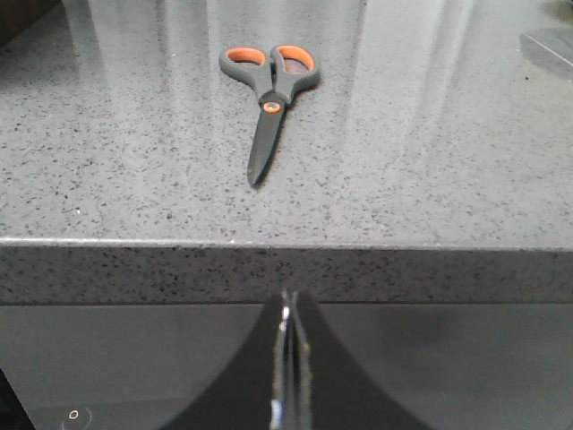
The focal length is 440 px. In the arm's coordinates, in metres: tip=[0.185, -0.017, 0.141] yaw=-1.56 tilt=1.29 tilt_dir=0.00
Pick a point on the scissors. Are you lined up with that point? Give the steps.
Scissors: pixel (271, 94)
Where the gripper would land if lowered vertically: (288, 401)
Gap right in the picture ≈ -0.009 m
Gap up in the picture ≈ 0.214 m
Picture right, in the arm's axes = (cos(yaw), sin(yaw)) = (cos(-1.56), sin(-1.56)) = (0.011, -1.000)
Picture up, in the arm's axes = (-sin(yaw), cos(yaw)) = (1.000, 0.011)
Move = gap right × picture right + gap up × picture up = -0.009 × (0.011, -1.000) + 0.214 × (1.000, 0.011) = (0.214, 0.011) m
Target = tip + move = (0.185, -0.017) + (0.214, 0.011) = (0.399, -0.006) m
Distance to move = √(0.214² + 0.011²) = 0.214 m
Lined up (within 0.02 m)? 0.214 ≥ 0.02, so no
